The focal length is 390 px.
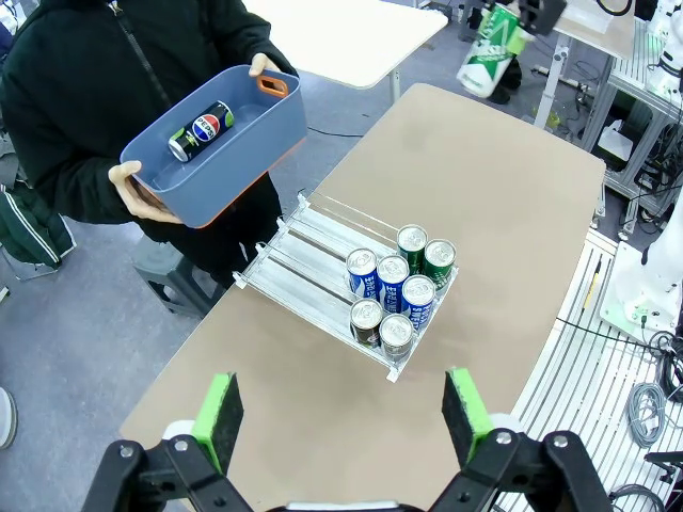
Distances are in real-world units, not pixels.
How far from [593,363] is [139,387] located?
1815 mm

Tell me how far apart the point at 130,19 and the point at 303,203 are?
1.752ft

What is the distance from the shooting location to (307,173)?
2.14 meters

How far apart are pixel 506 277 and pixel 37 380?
237.0cm

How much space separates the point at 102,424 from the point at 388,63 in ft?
6.54

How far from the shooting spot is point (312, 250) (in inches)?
31.40

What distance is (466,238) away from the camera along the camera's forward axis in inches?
30.50

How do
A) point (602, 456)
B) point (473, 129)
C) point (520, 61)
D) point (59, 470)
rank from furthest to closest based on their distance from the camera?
point (520, 61)
point (59, 470)
point (473, 129)
point (602, 456)

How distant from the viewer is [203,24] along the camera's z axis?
2.097 ft

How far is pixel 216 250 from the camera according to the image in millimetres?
1013

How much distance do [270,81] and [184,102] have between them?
0.516 ft

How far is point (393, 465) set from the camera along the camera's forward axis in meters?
0.58

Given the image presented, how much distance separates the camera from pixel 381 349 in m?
0.66

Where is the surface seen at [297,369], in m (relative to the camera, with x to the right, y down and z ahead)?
(-0.085, 0.206, 0.684)

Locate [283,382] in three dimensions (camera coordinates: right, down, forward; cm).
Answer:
(-11.0, 22.9, 67.5)

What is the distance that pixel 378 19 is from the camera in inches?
50.38

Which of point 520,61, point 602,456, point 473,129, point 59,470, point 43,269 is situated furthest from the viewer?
point 520,61

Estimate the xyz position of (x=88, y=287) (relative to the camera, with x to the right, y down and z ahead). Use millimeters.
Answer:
(-1497, 174, 1901)

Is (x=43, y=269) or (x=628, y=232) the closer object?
(x=628, y=232)

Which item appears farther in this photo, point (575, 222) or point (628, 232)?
point (628, 232)

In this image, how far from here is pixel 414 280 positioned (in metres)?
0.59

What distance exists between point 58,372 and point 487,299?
2.16m

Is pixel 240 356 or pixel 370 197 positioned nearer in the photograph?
pixel 240 356
